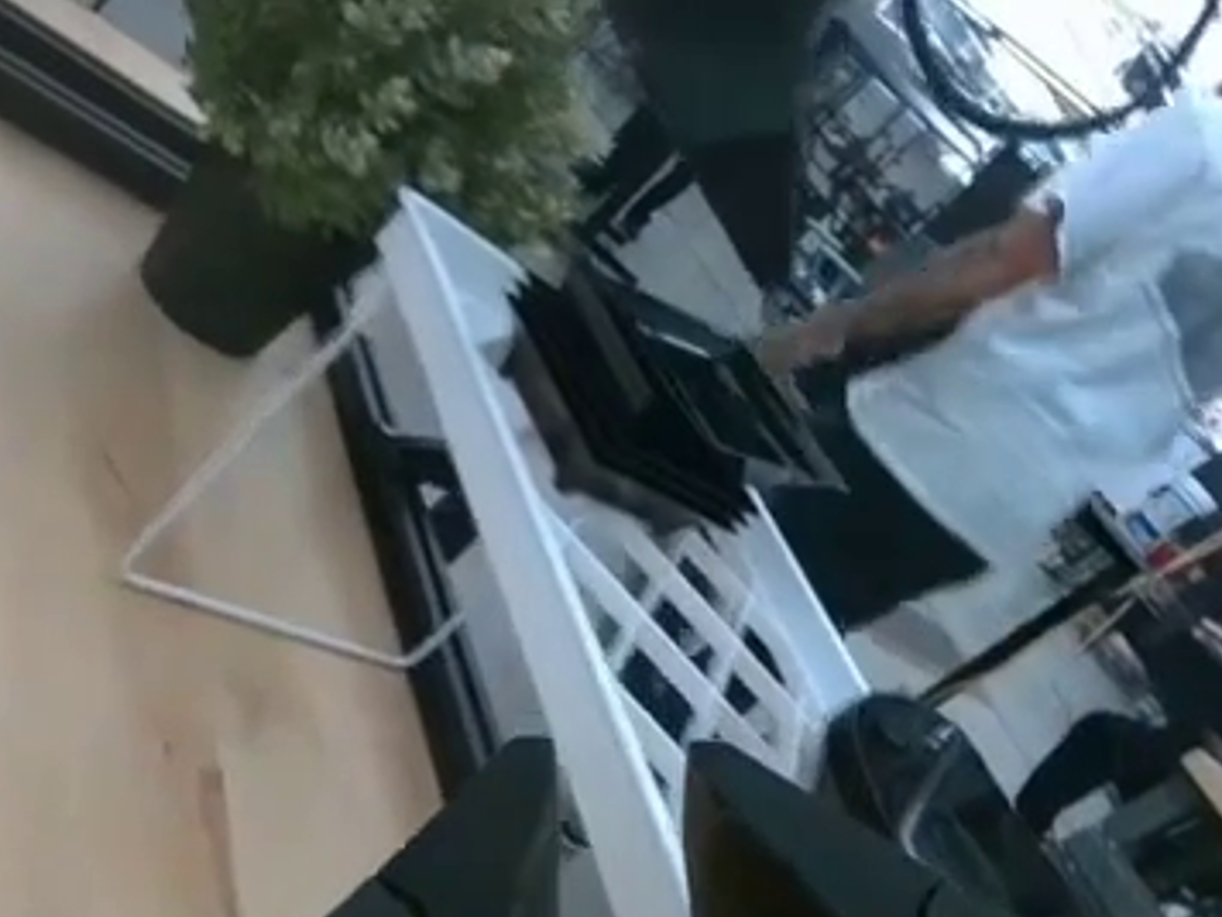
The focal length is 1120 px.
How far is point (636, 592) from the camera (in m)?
0.25
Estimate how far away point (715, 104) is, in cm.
32.0
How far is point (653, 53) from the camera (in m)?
0.32
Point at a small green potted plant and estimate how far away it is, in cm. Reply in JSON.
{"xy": [382, 73], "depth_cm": 37.1}
